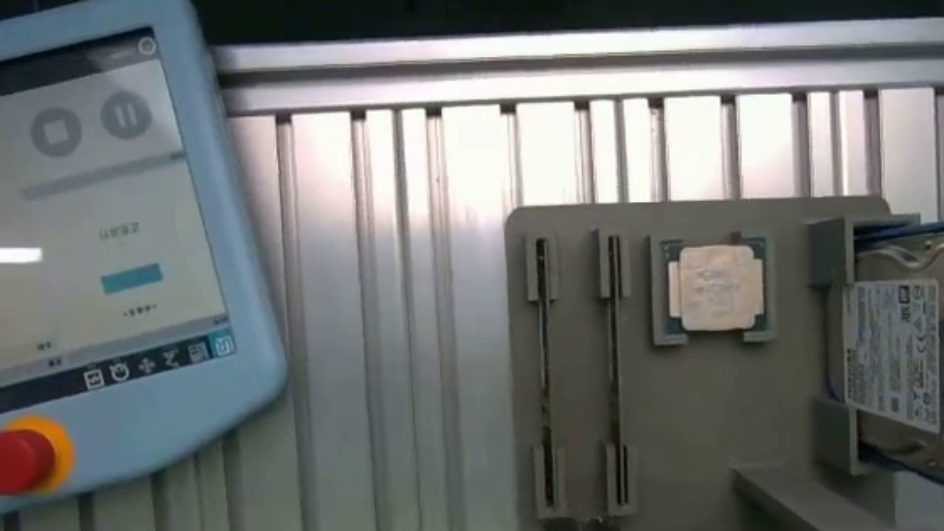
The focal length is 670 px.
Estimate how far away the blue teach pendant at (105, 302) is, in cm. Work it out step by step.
Real span ~ 22.8 cm
Edges: (39, 12), (144, 473)
Apparent span = sqrt((144 - 39)**2 + (473 - 12)**2) = 473 px
Distance from the camera = focal length * real span / apparent span = 670 * 22.8 / 473 = 32.3 cm
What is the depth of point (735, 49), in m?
0.360
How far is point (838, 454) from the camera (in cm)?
33.3
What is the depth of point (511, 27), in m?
1.134
